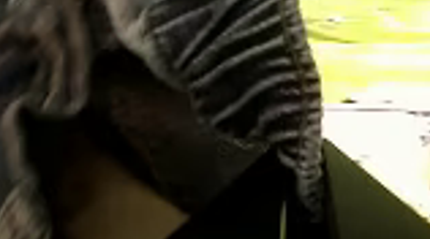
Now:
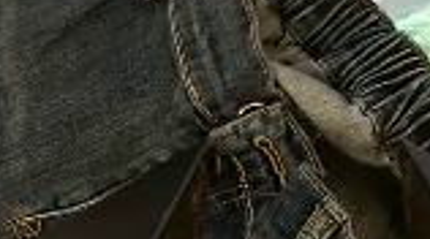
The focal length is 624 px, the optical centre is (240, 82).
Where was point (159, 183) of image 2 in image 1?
on the gripper
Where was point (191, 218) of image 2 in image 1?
on the gripper
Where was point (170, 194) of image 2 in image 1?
on the gripper
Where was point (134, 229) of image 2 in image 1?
on the gripper
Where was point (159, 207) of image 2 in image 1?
on the gripper
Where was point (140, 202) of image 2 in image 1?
on the gripper
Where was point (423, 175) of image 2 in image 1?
on the gripper
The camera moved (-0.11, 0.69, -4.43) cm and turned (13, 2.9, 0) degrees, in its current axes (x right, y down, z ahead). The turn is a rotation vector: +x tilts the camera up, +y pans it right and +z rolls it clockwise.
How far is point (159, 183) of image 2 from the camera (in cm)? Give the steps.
In image 1: it moves with the camera, so can't triangulate
Depth ~ 13.3 cm
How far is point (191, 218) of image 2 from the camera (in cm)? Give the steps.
In image 1: it moves with the camera, so can't triangulate
Depth ~ 14.5 cm
